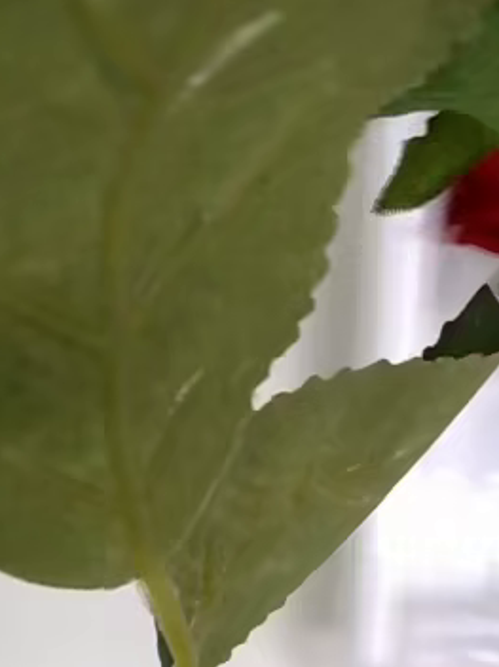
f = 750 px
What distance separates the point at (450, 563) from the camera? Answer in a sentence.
Its depth is about 0.347 meters.
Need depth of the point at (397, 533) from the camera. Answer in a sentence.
That's 0.340 meters.
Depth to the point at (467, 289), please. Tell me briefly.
Close to 0.312 meters.
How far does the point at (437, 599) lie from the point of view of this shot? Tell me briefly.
Somewhere near 0.353 meters.
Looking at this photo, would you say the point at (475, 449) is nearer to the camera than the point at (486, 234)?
no
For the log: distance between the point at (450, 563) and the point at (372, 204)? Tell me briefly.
Roughly 0.170 meters in a straight line.
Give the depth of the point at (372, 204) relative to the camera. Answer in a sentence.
The camera is 0.302 meters from the point at (372, 204).
